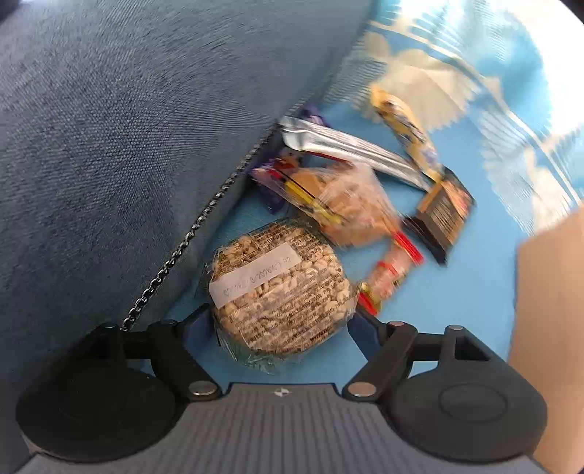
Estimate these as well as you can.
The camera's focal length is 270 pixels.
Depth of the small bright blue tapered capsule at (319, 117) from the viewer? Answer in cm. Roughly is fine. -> Not in this picture
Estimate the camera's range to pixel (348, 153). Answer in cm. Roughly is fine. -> 20
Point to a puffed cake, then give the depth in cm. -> (279, 288), 13 centimeters
